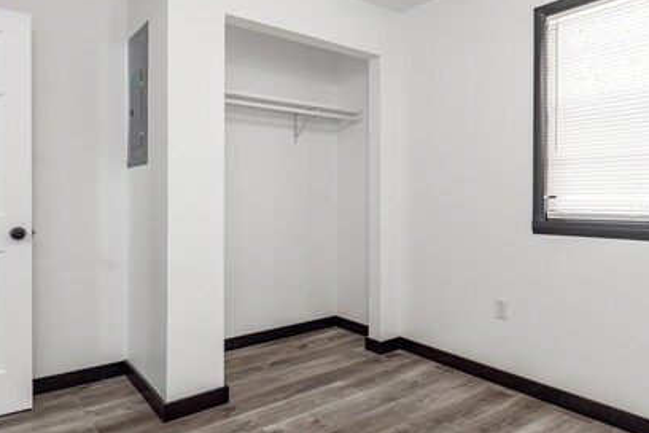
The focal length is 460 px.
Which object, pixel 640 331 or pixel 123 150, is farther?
pixel 123 150

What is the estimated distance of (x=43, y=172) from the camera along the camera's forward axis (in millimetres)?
2689

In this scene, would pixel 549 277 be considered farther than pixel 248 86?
No

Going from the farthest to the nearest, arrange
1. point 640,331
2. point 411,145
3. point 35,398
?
point 411,145, point 35,398, point 640,331

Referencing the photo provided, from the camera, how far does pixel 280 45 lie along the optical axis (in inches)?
144

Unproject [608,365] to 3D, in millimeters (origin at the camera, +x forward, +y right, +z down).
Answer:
(2324, 1434, 749)

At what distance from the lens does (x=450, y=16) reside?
304cm

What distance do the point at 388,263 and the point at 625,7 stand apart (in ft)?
6.83

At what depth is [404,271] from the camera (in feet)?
11.3

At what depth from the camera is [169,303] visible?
7.87 ft

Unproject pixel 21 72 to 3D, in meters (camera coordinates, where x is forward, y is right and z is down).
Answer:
(2.41, -1.62, -0.77)

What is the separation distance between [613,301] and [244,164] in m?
2.56

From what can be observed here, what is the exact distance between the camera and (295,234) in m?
3.86

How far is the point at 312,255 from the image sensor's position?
3971 mm

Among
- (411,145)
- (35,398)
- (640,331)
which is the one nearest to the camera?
(640,331)

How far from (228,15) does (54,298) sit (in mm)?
1966

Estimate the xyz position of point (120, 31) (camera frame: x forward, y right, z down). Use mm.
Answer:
(2900, -1315, -1194)

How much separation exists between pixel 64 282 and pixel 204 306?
37.6 inches

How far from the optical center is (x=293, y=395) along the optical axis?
2668 millimetres

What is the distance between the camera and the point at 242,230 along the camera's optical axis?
140 inches

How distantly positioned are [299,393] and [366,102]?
7.38 feet

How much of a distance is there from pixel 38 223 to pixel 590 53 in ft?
10.6

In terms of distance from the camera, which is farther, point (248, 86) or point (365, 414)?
point (248, 86)
